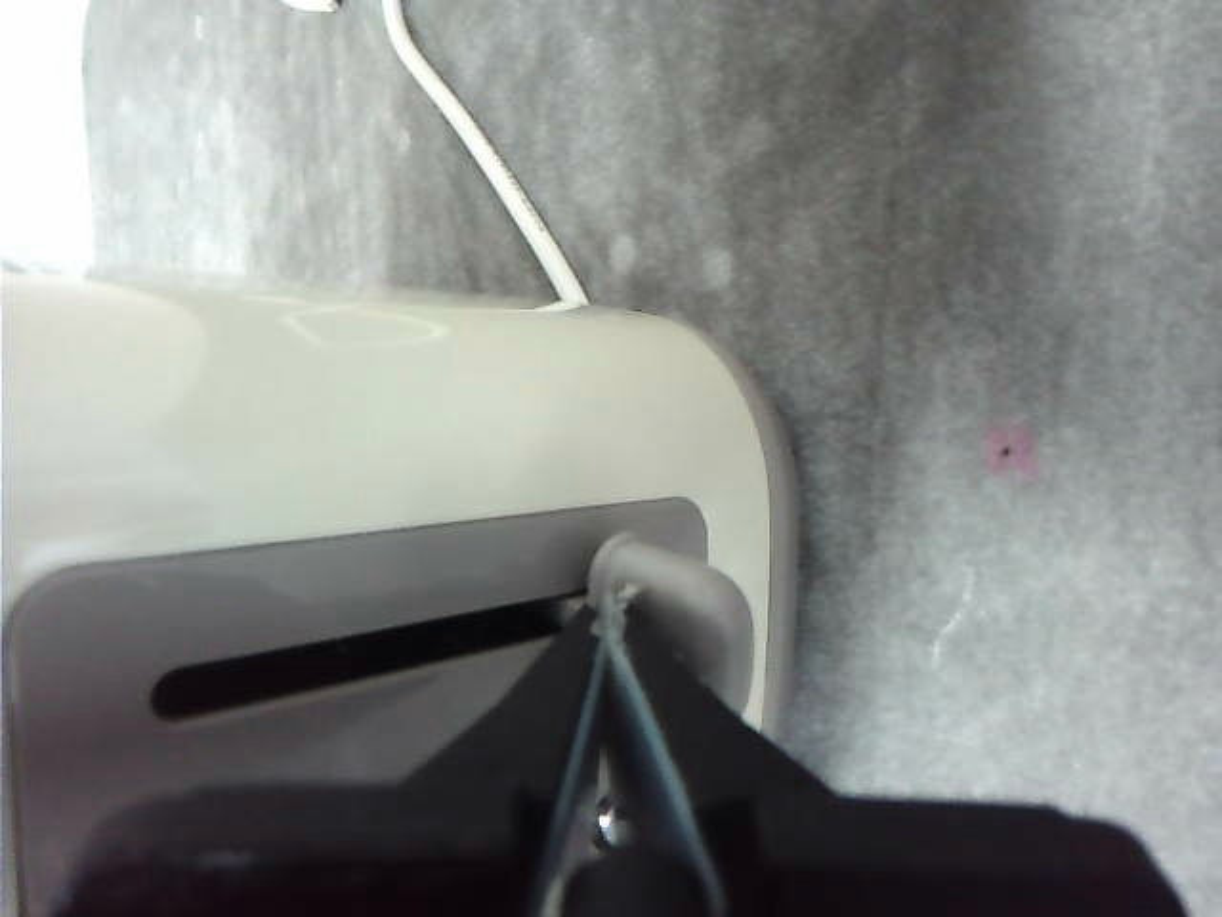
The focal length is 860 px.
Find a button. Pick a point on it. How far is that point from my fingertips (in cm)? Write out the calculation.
Where the fingertips would meet: at (625, 622), depth: about 13.4 cm
Button: at (659, 581), depth: about 13.4 cm
Forward = object depth - fingertip depth = 13.4 - 13.4 = 0.0 cm
Right of the fingertips: about 0.5 cm
Down from the fingertips: about -0.6 cm
Straight-line distance = sqrt(forward^2 + right^2 + down^2) = sqrt(0.0^2 + 0.5^2 + (-0.6)^2) = 0.8 cm
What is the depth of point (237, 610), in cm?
10.5
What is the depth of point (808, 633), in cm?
19.2
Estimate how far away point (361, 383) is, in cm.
12.2
